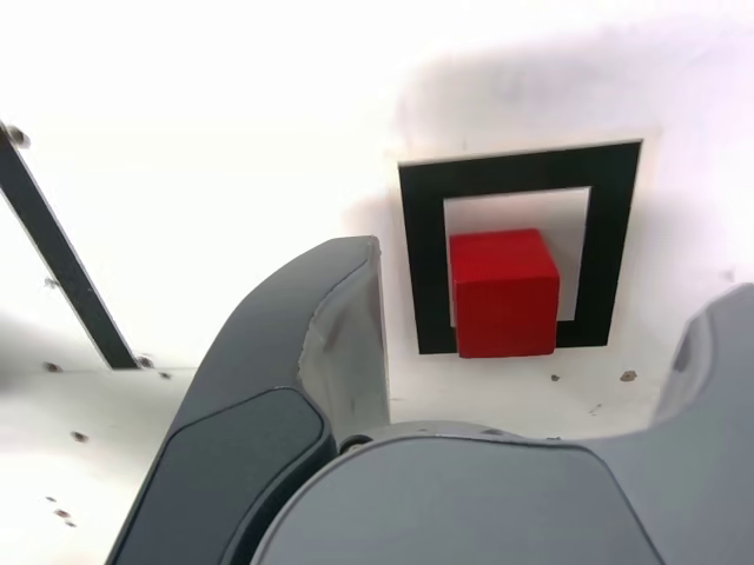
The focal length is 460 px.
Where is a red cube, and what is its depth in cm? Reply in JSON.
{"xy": [504, 292], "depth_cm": 18.0}
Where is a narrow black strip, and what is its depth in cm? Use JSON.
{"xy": [60, 265], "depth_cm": 24.0}
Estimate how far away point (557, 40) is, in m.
0.164
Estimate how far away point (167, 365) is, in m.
0.274
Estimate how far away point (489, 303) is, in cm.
18.3
